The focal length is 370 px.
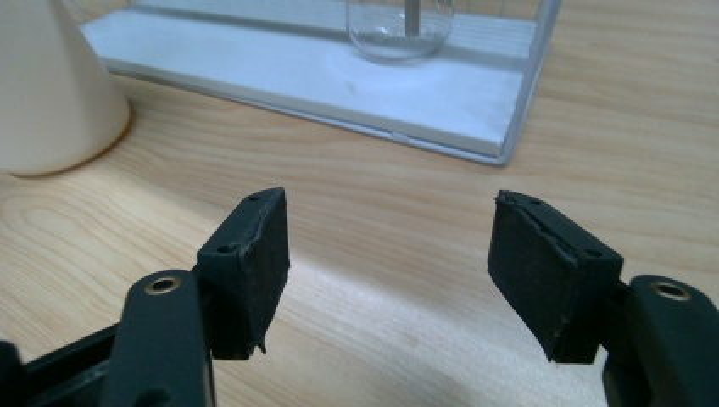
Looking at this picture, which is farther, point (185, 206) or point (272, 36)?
point (272, 36)

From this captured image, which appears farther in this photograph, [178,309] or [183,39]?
[183,39]

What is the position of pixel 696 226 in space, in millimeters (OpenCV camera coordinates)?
(148, 10, 160)

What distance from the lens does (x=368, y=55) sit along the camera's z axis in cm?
24.8

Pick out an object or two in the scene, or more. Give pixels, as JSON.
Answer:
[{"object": "clear glass", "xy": [399, 31]}]

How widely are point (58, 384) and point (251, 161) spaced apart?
164 millimetres

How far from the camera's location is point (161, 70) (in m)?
0.27

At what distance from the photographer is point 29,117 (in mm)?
196

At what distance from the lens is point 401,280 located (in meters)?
0.15

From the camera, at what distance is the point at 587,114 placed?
0.22 meters

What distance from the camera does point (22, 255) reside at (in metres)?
0.18

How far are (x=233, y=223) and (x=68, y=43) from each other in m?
0.20

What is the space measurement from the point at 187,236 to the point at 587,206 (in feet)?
0.63

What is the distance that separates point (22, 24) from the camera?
178mm

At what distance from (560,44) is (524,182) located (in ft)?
0.52

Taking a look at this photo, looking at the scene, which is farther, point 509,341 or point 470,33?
point 470,33

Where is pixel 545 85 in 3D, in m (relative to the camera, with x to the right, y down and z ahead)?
(0.123, -0.078, 0.243)

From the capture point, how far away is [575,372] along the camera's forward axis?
0.410 feet
